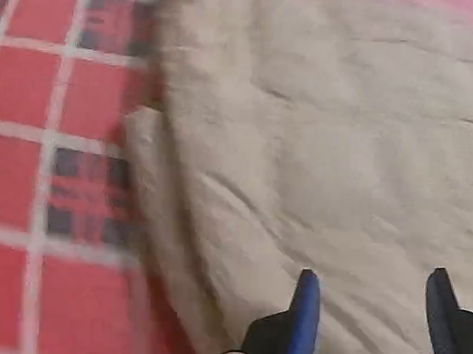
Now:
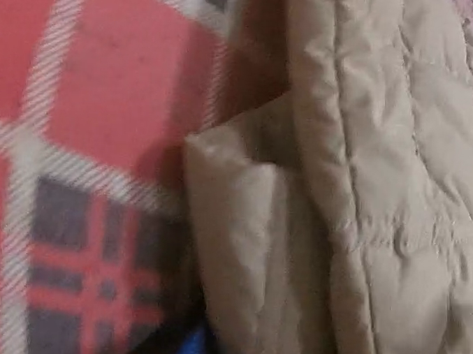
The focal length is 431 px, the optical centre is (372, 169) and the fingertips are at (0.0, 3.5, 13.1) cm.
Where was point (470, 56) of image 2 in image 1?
[328, 21]
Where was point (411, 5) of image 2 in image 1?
[258, 10]
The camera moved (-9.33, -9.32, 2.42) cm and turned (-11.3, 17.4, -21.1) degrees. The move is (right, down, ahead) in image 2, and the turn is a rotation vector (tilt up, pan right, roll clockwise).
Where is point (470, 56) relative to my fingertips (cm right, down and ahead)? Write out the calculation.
In image 1: (328, 21)
Lens distortion: small
Corrected for the turn = (328, 21) rotated by (11.3, -17.4, 21.1) degrees = (264, -128)
Parallax in x = 264 − 470 = -206 px
Pixels from centre = 264 − 372 = -108 px
Depth = (focal length × move right − pixels from centre × move ahead) / parallax = (431 × (-9.33) − (-108) × 2.42) / (-206) = (-4021.23 − (-261.36)) / (-206) = -3759.87 / (-206) = 18.3 cm
Right of the camera ≈ 4.4 cm
Down from the camera ≈ -5.0 cm
Offset = (right, down, depth) − fingertips = (4.4, -5.0, 18.3) − (0.0, 3.5, 13.1) = (4.4, -8.5, 5.2) cm
Is that point where the fingertips would close? no
